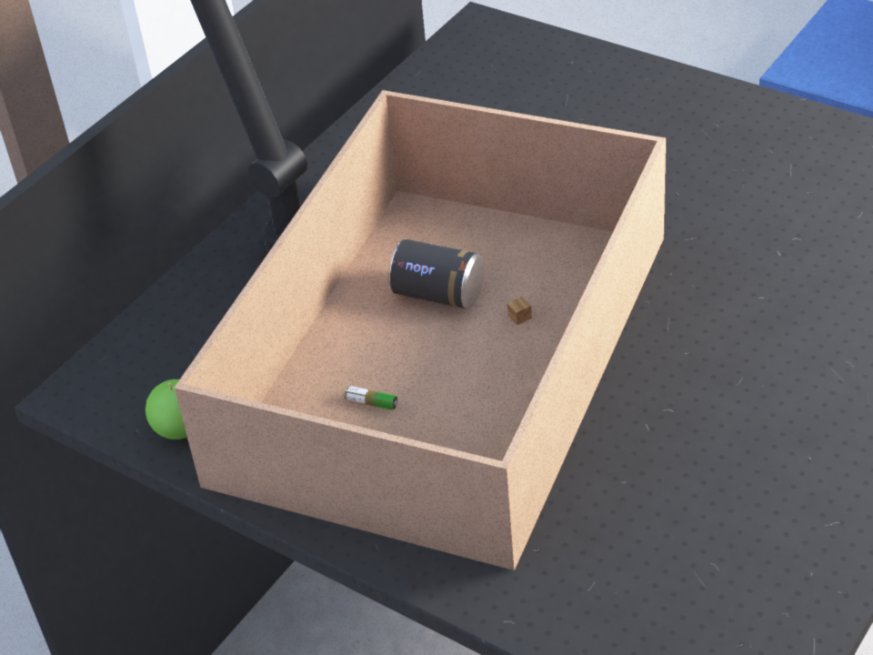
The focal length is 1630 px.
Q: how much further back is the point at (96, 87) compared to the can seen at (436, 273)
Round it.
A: ~7 ft
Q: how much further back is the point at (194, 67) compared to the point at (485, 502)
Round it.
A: ~2 ft
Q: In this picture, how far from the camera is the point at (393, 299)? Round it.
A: ~7 ft
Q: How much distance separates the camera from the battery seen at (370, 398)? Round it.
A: ~7 ft
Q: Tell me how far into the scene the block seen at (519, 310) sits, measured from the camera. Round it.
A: ~7 ft
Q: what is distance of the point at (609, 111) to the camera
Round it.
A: ~8 ft
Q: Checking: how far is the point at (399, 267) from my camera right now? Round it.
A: ~7 ft
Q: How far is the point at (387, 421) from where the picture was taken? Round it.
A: ~7 ft
